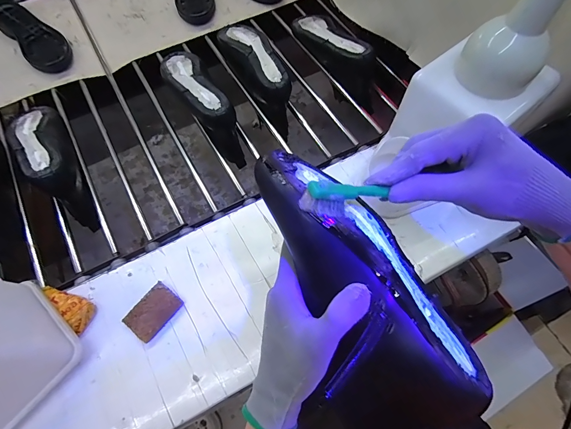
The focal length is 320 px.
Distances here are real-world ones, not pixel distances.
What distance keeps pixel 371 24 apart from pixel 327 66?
0.381ft

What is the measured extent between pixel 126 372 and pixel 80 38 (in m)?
0.760

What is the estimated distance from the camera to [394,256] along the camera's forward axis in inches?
10.03

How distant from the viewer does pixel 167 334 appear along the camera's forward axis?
17.28 inches

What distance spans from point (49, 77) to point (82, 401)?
26.06 inches

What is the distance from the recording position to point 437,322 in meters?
0.235

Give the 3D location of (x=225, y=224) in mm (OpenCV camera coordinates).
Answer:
(-95, 16, 504)

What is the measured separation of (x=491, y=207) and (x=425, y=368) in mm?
123

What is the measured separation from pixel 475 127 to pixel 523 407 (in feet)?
4.230

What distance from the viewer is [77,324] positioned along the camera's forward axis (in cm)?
43.0

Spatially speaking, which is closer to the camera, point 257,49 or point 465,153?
point 465,153

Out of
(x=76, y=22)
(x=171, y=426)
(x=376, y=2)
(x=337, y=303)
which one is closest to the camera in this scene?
(x=337, y=303)

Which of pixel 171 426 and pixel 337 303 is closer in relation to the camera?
pixel 337 303

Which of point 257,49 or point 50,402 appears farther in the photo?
point 257,49

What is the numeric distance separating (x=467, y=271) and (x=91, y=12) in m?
1.212

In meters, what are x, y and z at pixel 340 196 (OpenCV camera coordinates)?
(0.039, -0.013, 0.229)

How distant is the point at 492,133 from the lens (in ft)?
0.713

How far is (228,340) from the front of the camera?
16.91 inches

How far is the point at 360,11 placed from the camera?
59.5 cm

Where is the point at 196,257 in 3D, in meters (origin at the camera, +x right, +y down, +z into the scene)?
(-0.135, 0.065, 0.482)

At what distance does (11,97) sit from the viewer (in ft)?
2.189

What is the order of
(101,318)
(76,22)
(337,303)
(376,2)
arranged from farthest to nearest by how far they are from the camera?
1. (76,22)
2. (376,2)
3. (101,318)
4. (337,303)

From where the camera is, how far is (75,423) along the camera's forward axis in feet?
1.281
